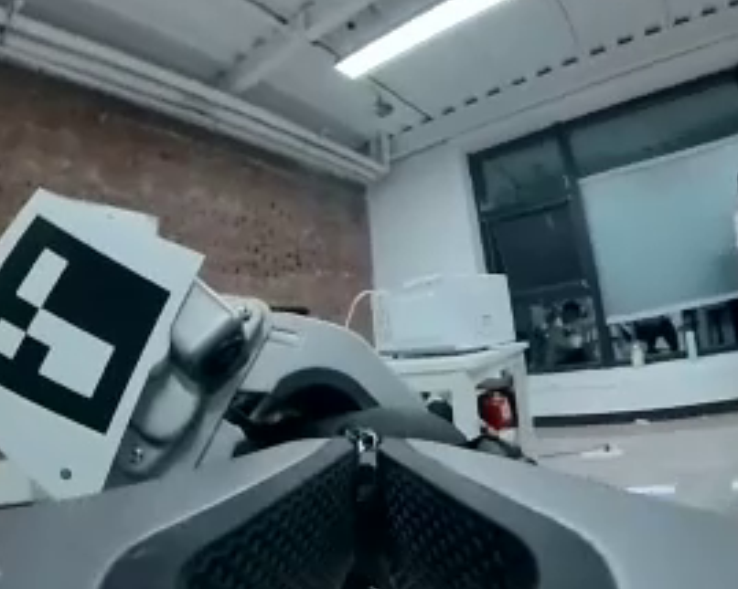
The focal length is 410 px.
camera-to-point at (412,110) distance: 3.60m.
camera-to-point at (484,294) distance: 1.43m.
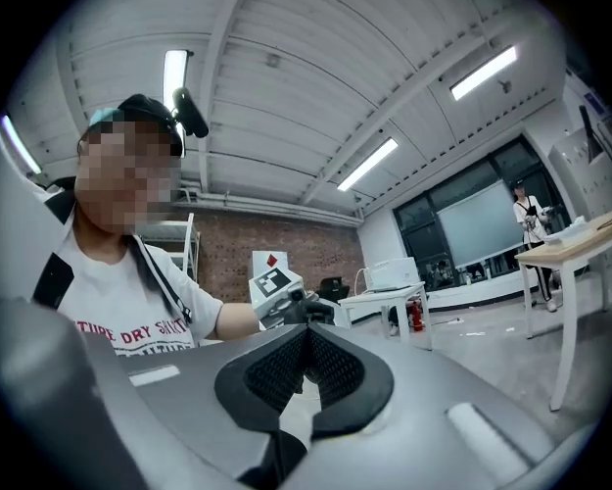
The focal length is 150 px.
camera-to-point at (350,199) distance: 3.49m.
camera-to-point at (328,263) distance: 3.43m.
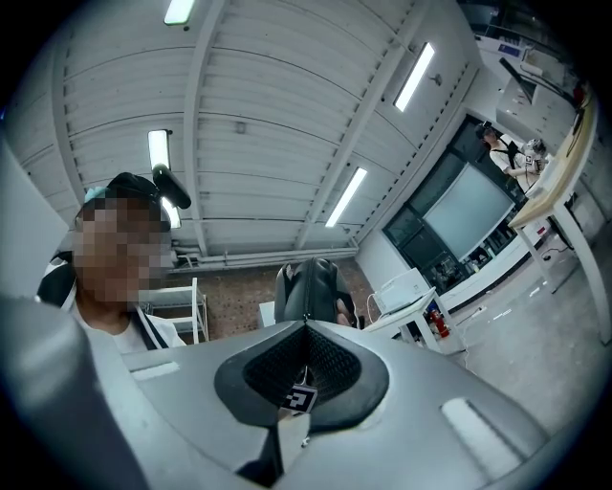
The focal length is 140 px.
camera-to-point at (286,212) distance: 2.64m.
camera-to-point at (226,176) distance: 1.75m.
